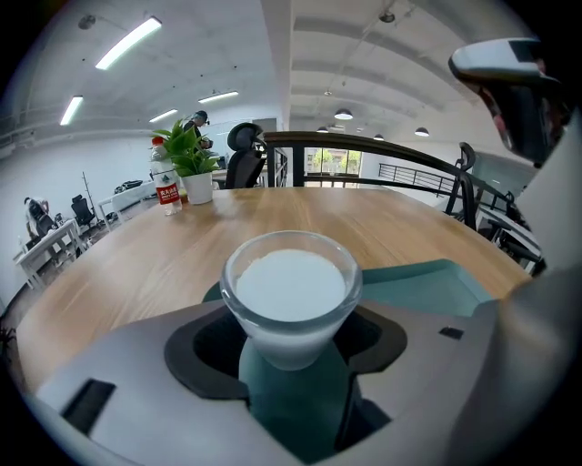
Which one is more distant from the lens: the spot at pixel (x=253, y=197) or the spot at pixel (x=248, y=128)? the spot at pixel (x=248, y=128)
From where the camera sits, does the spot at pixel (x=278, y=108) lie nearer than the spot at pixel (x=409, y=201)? no
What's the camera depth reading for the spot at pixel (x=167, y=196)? 14.4 inches
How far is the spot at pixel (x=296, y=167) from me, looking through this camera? 29.8 inches
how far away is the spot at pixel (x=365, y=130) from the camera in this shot 244.7 inches
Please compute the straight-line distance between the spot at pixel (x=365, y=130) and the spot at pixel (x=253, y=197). 357.6 inches
